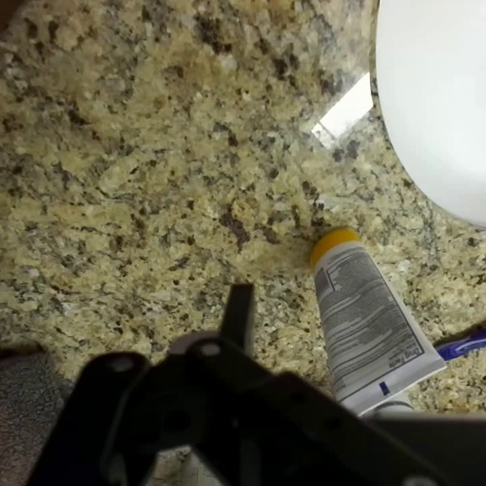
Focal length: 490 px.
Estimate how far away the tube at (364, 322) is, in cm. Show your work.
True size ≈ 5.1 cm
Opposite edges: (326, 350), (399, 299)
Size in pixels = √((399 − 326)² + (350 − 299)²) = 89 px
Distance from the camera = focal length × true size / size in pixels = 490 × 5.1 / 89 = 28.1 cm
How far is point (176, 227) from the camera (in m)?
0.36
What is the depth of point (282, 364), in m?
0.43
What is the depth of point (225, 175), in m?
0.35
